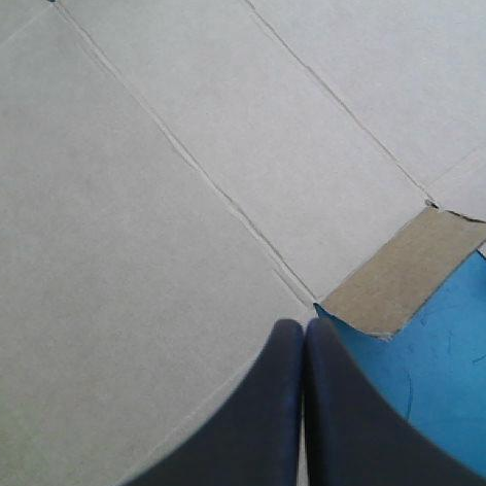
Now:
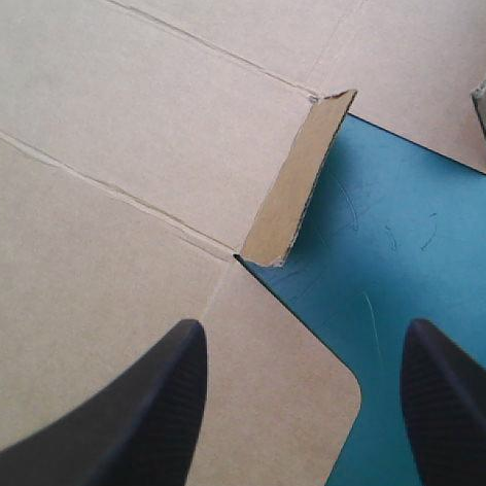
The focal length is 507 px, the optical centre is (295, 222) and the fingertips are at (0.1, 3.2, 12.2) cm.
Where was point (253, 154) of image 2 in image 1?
[362, 226]
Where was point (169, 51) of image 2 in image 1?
[325, 115]
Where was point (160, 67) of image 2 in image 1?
[312, 124]
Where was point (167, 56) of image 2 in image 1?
[322, 118]
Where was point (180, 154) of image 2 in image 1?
[301, 201]
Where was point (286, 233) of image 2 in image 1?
[397, 315]
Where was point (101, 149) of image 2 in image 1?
[238, 170]
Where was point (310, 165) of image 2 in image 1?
[433, 267]
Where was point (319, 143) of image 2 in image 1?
[446, 253]
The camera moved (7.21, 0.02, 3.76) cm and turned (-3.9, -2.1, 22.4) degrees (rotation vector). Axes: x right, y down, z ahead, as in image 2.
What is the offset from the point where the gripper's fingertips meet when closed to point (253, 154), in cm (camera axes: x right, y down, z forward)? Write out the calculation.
Match in image 1: (362, 226)
Lens distortion: small
With the camera's turn undone = (362, 226) rotated by (3.9, 2.1, -22.4) degrees = (371, 163)
Shift in x = 371 - 253 = 118 px
Pixels from centre = 371 - 295 = 76 px
Depth = (focal length × move right - pixels from centre × move ahead) / shift = (507 × 7.21 - 76 × 3.76) / 118 = (3655.47 - 285.76) / 118 = 3369.71 / 118 = 28.6 cm
Right of the camera = (x - centre x) × depth / focal length = (253 - 295) × 28.6 / 507 = -2.4 cm
Down from the camera = (y - centre y) × depth / focal length = (154 - 222) × 28.6 / 507 = -3.8 cm
From the fingertips = (right, down, depth) - fingertips = (-2.4, -3.8, 28.6) - (0.1, 3.2, 12.2) = (-2.5, -7.0, 16.4) cm
Between the fingers? no
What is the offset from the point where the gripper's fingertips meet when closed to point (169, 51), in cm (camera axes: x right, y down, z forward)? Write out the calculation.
Match in image 1: (325, 115)
Lens distortion: small
With the camera's turn undone = (325, 115) rotated by (3.9, 2.1, -22.4) degrees = (293, 72)
Shift in x = 293 - 169 = 124 px
Pixels from centre = 293 - 295 = -2 px
Depth = (focal length × move right - pixels from centre × move ahead) / shift = (507 × 7.21 - (-2) × 3.76) / 124 = (3655.47 - (-7.52)) / 124 = 3662.99 / 124 = 29.5 cm
Right of the camera = (x - centre x) × depth / focal length = (169 - 295) × 29.5 / 507 = -7.3 cm
Down from the camera = (y - centre y) × depth / focal length = (51 - 222) × 29.5 / 507 = -9.9 cm
From the fingertips = (right, down, depth) - fingertips = (-7.3, -9.9, 29.5) - (0.1, 3.2, 12.2) = (-7.4, -13.1, 17.3) cm
Between the fingers? no
